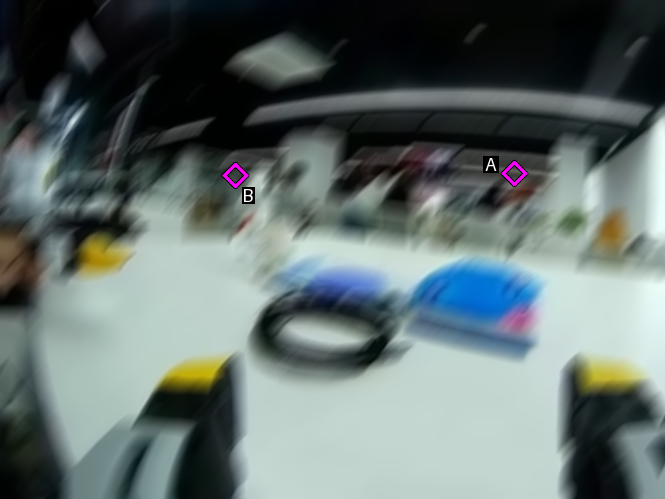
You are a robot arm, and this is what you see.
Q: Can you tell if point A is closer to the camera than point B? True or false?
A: true
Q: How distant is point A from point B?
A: about 509 centimeters
